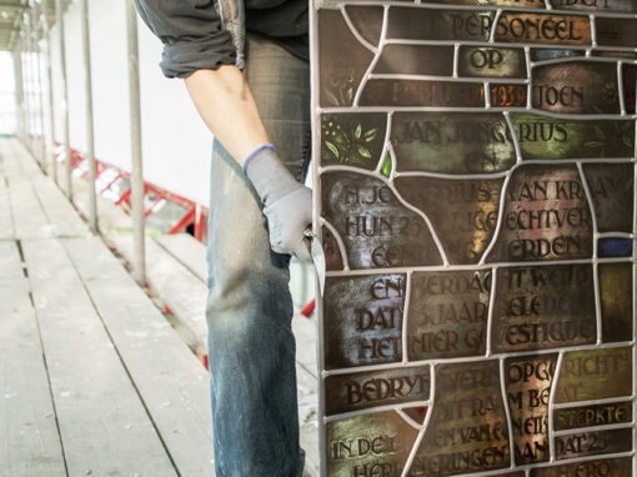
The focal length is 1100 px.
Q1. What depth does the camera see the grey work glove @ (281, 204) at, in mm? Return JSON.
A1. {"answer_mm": 1836}

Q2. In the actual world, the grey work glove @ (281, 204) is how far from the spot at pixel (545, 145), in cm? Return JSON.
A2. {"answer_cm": 46.1}

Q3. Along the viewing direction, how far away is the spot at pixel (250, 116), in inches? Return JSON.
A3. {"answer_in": 74.7}

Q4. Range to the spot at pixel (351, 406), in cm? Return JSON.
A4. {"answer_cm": 180.9}

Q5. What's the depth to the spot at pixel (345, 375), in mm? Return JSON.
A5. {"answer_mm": 1800}

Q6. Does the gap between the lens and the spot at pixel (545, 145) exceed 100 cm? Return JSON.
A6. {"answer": true}

